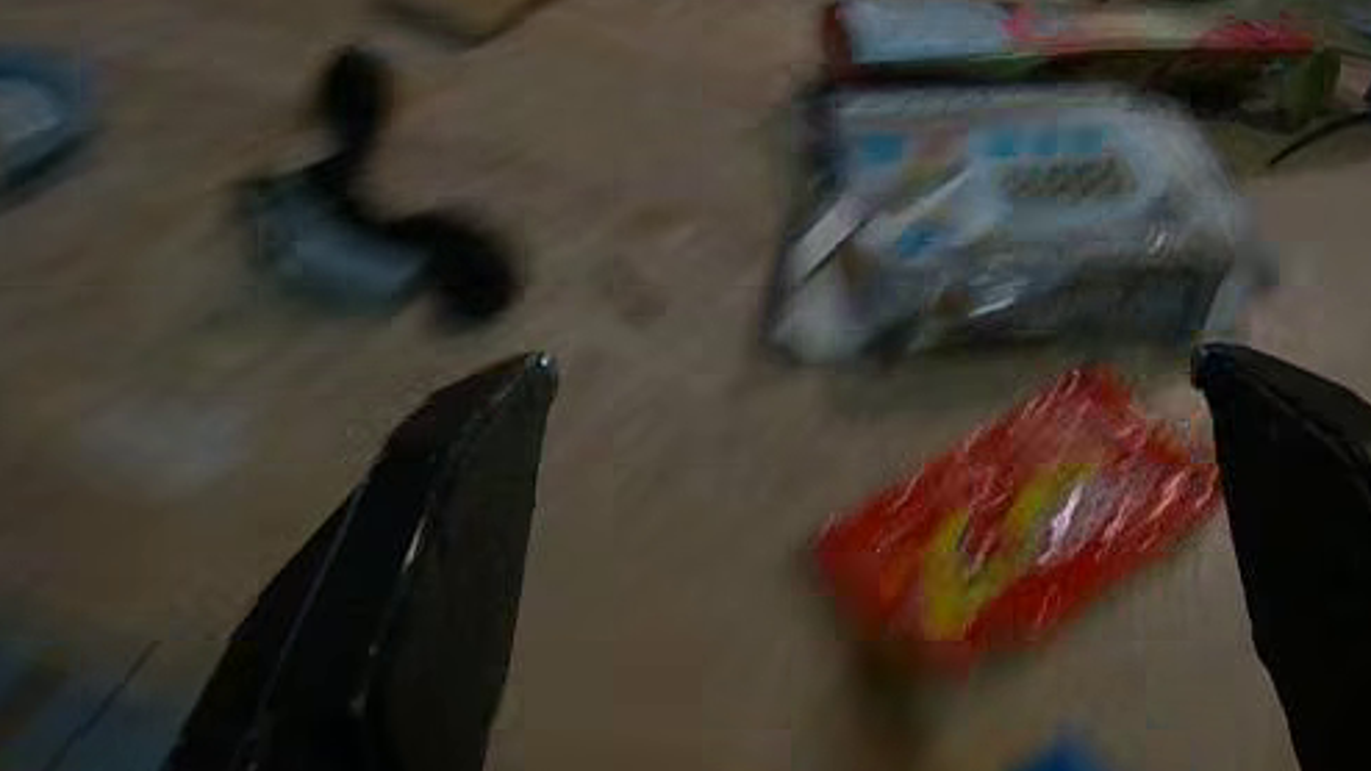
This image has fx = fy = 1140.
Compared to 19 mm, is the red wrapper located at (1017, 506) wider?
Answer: Yes.
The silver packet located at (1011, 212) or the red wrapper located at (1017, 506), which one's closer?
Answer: Comparing how far the red wrapper located at (1017, 506) and the silver packet located at (1011, 212) are from the camera, the nearer is the red wrapper.
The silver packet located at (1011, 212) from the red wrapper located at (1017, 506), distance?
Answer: In the real scene, the silver packet located at (1011, 212) and the red wrapper located at (1017, 506) are separated by 6.8 cm, point to point.
